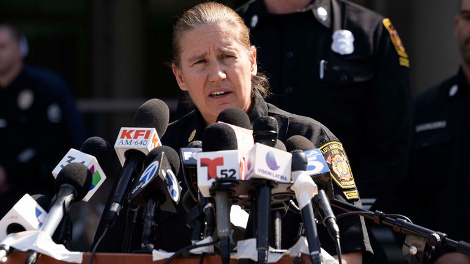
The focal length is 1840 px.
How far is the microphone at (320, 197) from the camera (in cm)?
504.7
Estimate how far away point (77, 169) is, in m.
5.730
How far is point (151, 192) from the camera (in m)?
5.301
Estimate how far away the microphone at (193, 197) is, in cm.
522.7
